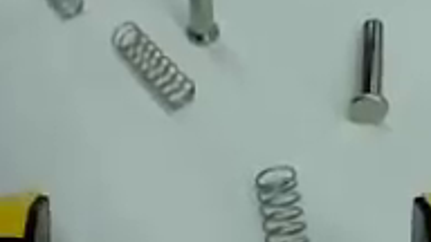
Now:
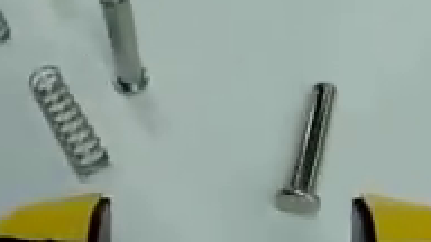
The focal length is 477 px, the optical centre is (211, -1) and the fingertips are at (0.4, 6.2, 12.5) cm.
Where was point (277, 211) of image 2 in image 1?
[349, 122]
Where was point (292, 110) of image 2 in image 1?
[347, 45]
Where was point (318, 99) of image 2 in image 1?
[369, 31]
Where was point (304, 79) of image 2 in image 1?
[353, 22]
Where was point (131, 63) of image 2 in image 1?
[205, 16]
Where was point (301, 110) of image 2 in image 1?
[355, 44]
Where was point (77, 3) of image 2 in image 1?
out of view
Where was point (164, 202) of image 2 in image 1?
[249, 124]
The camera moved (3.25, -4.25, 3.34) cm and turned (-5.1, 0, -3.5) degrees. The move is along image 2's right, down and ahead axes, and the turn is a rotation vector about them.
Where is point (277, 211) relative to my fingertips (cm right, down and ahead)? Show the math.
Match in image 1: (349, 122)
Lens distortion: too large to triangulate
Depth ≈ 17.0 cm
Right of the camera ≈ 2.5 cm
Down from the camera ≈ 8.2 cm
From the fingertips = (right, down, depth) - fingertips = (2.5, 8.2, 17.0) - (0.4, 6.2, 12.5) = (2.1, 2.0, 4.5) cm
If I closed now, would that point be between the fingertips? no
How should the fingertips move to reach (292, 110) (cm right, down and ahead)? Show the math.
Match in image 1: (347, 45)
Lens distortion: small
Corrected for the turn = (347, 45) rotated by (5.1, 0, 3.5) degrees = (345, 11)
Shift in y = 11 - 110 = -99 px
Pixels from centre = 11 - (-1) = 12 px
Depth = (focal length · move down - pixels from centre · move ahead) / shift = (477 · (-4.25) - 12 · 3.34) / (-99) = (-2027.25 - 40.08) / (-99) = -2067.33 / (-99) = 20.9 cm
Right of the camera ≈ 3.7 cm
Down from the camera ≈ 5.1 cm
From the fingertips = (right, down, depth) - fingertips = (3.7, 5.1, 20.9) - (0.4, 6.2, 12.5) = (3.3, -1.1, 8.4) cm
If I closed now, would that point be between the fingertips? no
